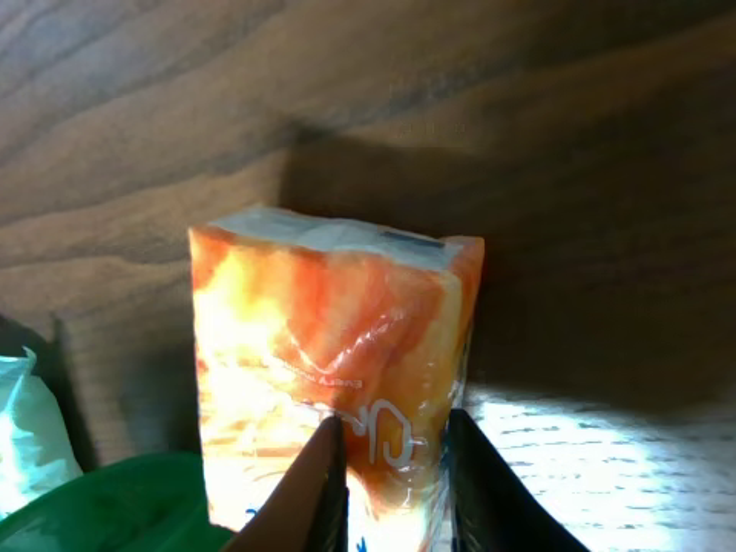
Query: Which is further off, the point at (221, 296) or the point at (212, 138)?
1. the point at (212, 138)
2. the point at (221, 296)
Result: 1
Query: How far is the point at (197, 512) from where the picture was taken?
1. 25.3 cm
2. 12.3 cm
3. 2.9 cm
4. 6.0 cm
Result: 2
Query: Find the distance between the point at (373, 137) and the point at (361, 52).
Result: 1.7 cm
